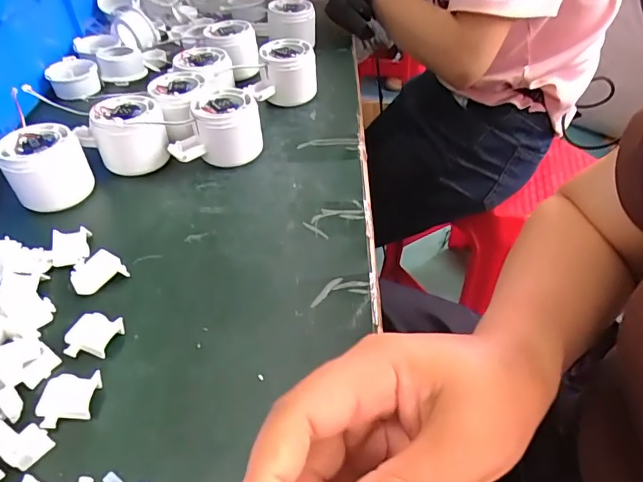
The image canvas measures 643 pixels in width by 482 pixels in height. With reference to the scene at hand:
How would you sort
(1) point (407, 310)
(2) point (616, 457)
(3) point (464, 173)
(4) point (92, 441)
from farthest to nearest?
(3) point (464, 173)
(1) point (407, 310)
(2) point (616, 457)
(4) point (92, 441)

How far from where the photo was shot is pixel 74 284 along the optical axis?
340mm

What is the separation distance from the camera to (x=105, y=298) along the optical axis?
331 mm

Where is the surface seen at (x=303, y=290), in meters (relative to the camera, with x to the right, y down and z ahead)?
(-0.012, 0.033, 0.330)

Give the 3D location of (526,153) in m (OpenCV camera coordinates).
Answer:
(0.337, -0.144, 0.789)

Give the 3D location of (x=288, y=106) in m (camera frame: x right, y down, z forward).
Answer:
(-0.035, -0.144, 0.523)

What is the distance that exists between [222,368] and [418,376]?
0.477 feet

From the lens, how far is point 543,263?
288 millimetres

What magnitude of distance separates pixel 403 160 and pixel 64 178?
566 mm

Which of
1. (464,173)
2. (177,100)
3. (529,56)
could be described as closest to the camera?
(177,100)

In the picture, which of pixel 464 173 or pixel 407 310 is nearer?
pixel 407 310

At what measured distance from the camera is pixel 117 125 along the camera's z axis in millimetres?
391

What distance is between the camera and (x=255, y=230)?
0.37 m

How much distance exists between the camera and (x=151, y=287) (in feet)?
1.11

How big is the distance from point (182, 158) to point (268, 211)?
9.1 cm

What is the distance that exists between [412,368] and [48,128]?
14.24 inches

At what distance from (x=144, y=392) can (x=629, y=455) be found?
0.30m

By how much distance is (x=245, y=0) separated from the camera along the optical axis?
73.8cm

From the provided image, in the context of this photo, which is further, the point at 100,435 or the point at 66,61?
the point at 66,61

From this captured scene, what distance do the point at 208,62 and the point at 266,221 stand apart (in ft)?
0.67

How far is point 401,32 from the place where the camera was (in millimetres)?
631

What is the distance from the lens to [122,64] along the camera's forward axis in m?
0.55
